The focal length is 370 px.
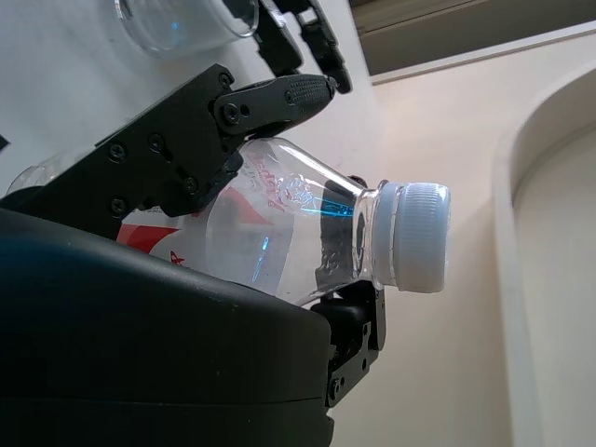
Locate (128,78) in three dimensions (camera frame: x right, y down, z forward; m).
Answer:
(-0.142, -0.117, 0.292)

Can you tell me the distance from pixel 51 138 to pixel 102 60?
0.249 feet

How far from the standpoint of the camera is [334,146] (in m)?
0.698

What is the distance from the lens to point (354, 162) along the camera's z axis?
2.579ft

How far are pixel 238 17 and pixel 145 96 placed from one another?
0.333ft

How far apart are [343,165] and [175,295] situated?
0.682 metres

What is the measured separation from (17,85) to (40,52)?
0.093 ft

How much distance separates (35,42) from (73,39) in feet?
0.086

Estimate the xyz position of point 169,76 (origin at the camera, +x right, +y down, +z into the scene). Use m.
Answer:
(-0.123, -0.134, 0.330)

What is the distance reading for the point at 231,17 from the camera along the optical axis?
27.6cm

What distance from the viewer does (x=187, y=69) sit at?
34.9 centimetres

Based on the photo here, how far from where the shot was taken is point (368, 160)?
86.8 cm

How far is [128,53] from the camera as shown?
0.951 ft

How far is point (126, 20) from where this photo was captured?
11.07 inches

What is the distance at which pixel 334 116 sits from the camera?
71.2 cm

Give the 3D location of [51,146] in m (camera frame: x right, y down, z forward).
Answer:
(-0.166, -0.051, 0.237)

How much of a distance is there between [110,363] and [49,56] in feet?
0.871

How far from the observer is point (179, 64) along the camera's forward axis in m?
0.340
